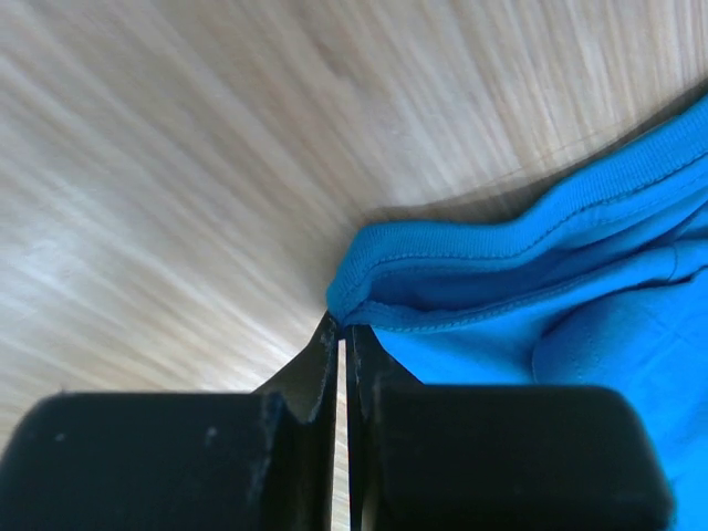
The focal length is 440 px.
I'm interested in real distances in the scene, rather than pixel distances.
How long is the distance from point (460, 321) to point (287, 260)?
6.0 cm

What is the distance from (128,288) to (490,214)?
11.5 centimetres

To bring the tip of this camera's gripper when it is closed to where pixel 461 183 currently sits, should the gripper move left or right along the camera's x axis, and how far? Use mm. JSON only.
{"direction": "right", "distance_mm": 34}

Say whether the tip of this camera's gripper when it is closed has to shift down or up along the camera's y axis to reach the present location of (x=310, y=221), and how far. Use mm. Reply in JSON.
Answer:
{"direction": "up", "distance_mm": 32}

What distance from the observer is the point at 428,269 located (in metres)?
0.136

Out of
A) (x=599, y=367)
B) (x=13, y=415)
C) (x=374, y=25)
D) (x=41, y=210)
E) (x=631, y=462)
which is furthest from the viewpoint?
(x=13, y=415)

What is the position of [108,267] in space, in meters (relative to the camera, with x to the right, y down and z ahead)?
(-0.074, 0.000, 0.130)

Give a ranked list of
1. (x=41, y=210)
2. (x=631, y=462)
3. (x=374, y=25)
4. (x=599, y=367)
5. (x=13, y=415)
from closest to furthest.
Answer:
1. (x=631, y=462)
2. (x=374, y=25)
3. (x=41, y=210)
4. (x=599, y=367)
5. (x=13, y=415)

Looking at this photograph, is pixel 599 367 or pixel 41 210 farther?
pixel 599 367

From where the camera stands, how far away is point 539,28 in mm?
98

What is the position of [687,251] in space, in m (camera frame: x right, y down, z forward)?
(0.108, -0.005, 0.139)

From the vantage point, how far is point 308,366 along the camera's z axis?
9.5 cm

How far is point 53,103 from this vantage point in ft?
0.320

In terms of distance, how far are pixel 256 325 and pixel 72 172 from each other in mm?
73

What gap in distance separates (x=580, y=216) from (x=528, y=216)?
0.052 feet

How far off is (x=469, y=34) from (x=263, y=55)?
0.047 meters

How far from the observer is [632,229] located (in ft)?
0.447

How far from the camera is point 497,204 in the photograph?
130 millimetres

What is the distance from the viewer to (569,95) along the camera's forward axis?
110mm

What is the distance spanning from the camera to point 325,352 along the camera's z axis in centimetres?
10.5

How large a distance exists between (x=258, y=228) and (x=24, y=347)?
98 mm

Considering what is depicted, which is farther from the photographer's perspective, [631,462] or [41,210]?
[41,210]

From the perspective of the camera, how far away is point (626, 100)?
0.368 ft

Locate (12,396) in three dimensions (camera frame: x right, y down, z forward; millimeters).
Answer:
(-132, 50, 166)

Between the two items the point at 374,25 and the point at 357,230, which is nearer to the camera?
the point at 374,25

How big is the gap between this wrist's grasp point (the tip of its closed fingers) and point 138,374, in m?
0.084

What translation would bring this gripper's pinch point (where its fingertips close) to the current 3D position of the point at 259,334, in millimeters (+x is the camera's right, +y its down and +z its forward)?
(-31, 6, 8)
